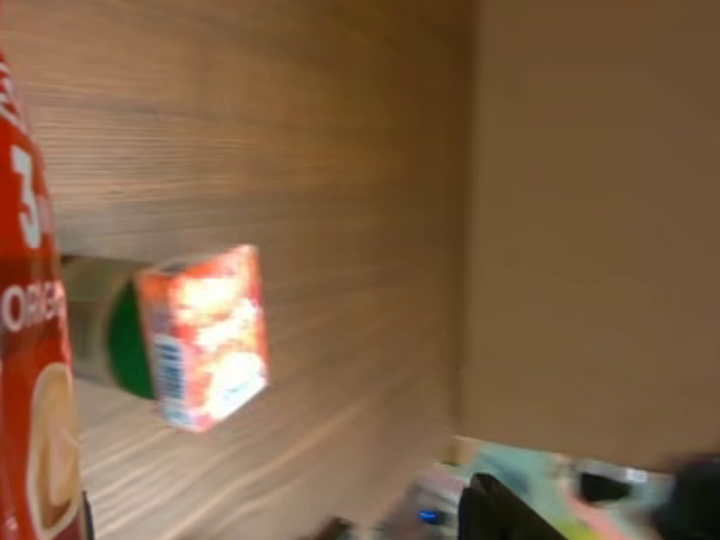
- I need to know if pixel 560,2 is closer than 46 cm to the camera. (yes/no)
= No
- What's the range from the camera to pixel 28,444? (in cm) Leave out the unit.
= 6.0
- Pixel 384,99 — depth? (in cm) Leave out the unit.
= 64.4
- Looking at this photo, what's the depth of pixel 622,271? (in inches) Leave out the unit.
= 33.0
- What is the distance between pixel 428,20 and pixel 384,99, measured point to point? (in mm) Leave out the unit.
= 148
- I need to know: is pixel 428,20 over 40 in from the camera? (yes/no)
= No
